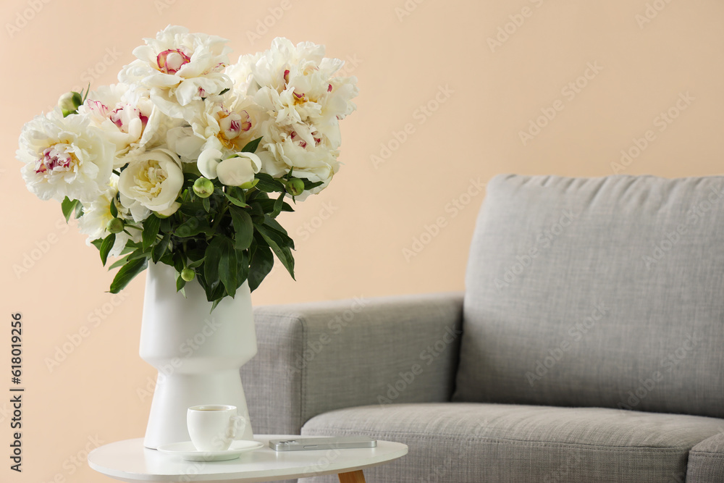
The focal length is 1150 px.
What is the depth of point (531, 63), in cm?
245.8
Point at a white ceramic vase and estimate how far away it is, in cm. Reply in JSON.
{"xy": [193, 352], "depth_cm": 143.0}
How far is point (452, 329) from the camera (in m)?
2.148
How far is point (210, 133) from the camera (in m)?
1.373
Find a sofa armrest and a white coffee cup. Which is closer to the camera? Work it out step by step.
Sofa armrest: pixel (350, 356), depth ≈ 192.0 cm
White coffee cup: pixel (213, 426), depth ≈ 136.1 cm
Comparison: 136.1 < 192.0
Closer: white coffee cup
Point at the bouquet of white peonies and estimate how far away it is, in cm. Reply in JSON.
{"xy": [193, 156], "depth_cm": 138.7}
